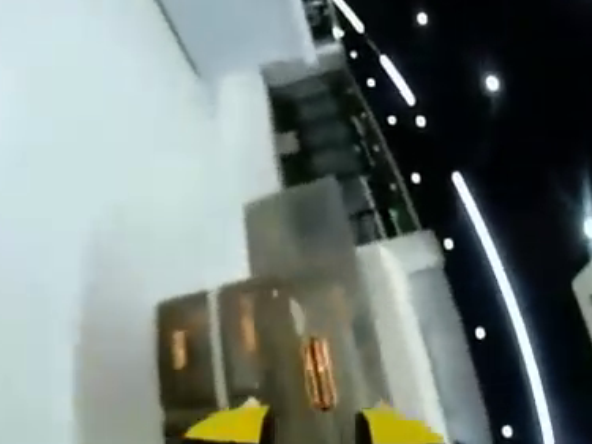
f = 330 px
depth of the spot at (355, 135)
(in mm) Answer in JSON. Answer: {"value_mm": 5738}
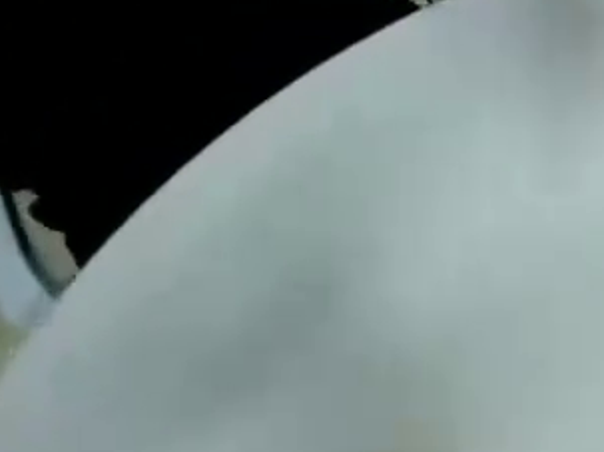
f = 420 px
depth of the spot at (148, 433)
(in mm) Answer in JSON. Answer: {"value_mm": 147}
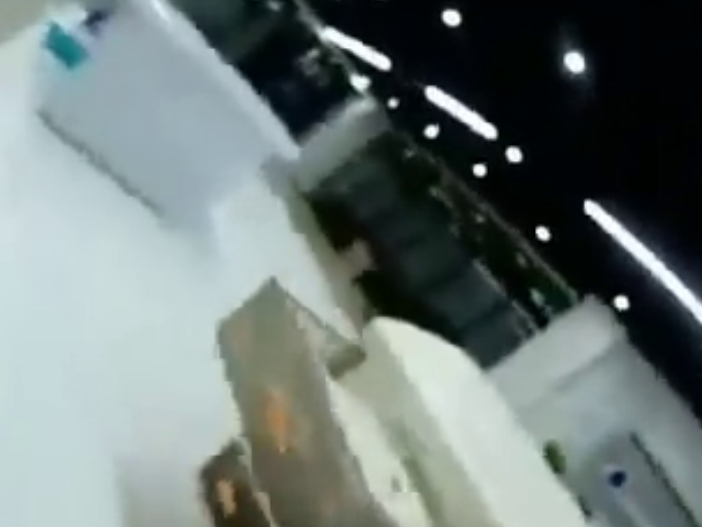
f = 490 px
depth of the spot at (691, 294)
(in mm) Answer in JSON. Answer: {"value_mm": 3030}
